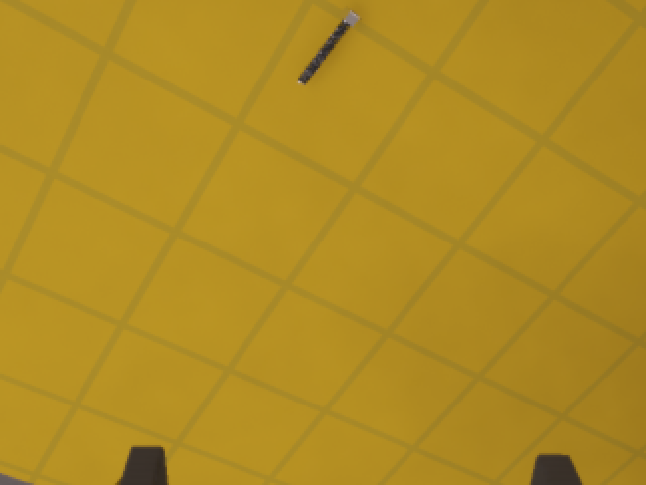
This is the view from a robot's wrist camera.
Q1. How far back from the lens is the bolt at column 330, row 44?
Options: 14.7 centimeters | 23.6 centimeters
A1. 23.6 centimeters

Q2. I'd like the distance from the camera to pixel column 404, row 297.
Options: 52.9 centimeters | 29.5 centimeters
A2. 29.5 centimeters

Q3. Tell me the distance between the bolt at column 330, row 44 and pixel column 225, row 406.
Options: 8.4 centimeters | 4.1 centimeters | 17.0 centimeters
A3. 17.0 centimeters

Q4. Where along the depth axis is pixel column 161, row 311, counting from the camera?
Options: 50.2 centimeters | 9.5 centimeters | 28.8 centimeters | 16.5 centimeters
A4. 28.8 centimeters

